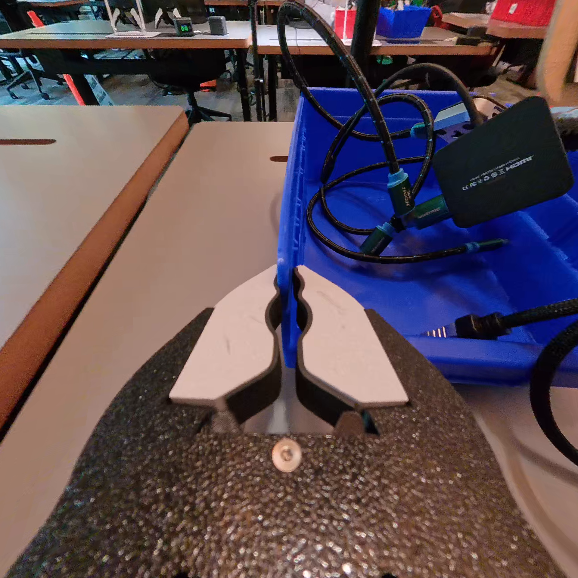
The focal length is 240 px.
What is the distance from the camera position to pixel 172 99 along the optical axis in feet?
9.34

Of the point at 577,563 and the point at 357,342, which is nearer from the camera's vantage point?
the point at 357,342

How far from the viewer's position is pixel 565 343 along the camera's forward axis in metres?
0.11

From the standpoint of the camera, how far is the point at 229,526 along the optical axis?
0.04 metres

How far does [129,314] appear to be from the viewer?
0.674ft

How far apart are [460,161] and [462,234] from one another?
0.399ft

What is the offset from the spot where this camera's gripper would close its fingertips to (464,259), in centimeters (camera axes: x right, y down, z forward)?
(17.4, -1.8, 9.8)

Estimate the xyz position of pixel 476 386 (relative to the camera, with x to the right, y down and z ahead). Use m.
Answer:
(0.132, 0.068, 0.170)

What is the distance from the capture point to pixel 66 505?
0.149 feet

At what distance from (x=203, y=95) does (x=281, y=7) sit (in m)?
3.64

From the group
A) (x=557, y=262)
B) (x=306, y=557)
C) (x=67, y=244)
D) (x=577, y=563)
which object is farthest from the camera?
(x=67, y=244)

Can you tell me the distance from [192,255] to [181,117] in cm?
34.7

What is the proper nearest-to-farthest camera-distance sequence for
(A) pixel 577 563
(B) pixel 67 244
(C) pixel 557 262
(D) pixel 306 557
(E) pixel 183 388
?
(D) pixel 306 557 → (E) pixel 183 388 → (A) pixel 577 563 → (C) pixel 557 262 → (B) pixel 67 244

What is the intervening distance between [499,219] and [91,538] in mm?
313

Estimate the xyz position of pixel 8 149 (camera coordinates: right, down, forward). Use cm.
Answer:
(-40.1, -19.9, 34.7)

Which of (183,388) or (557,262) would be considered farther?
(557,262)

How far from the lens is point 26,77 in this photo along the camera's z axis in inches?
120.28

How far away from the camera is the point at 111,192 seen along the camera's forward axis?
27.7 centimetres

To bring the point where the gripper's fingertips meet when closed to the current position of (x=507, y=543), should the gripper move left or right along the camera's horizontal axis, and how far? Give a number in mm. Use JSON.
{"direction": "right", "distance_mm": 36}

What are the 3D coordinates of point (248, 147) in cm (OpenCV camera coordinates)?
(-6.9, -24.1, 41.5)

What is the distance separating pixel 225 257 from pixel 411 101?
0.21m

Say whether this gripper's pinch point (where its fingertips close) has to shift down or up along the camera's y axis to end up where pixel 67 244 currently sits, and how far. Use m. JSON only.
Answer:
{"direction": "up", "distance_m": 0.030}

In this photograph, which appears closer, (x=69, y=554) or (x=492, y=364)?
(x=69, y=554)

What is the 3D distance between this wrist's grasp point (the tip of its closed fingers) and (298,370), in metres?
0.08

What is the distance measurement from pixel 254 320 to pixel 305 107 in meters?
0.28

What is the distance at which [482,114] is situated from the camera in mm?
174

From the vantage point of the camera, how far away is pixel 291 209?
5.36 inches
